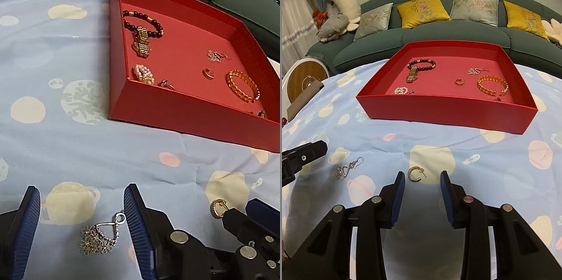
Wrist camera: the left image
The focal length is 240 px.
### From the camera, how far is the red tray at <198, 121>? Report lengths in cm.
21.5

### Distance from camera to the point at <256, 147> minus distance to the silver dangling earring at <101, 235>: what is it? Report lengths in cm.
11.2

### Check if the point at <117, 58> is closer to camera than the point at <3, 271>. Return a boolean.
false

### How much distance separates the camera from the point at <42, 251>? Report lengths in cm.
13.2

### distance camera the point at <172, 86>
Report lengths in cm.
25.6

### distance from camera to the point at <253, 142>? Report lengths in cm.
25.4

### Find the distance between the red tray at <198, 121> and the silver dangling earring at <101, 235>. Report lengths in cm.
12.8

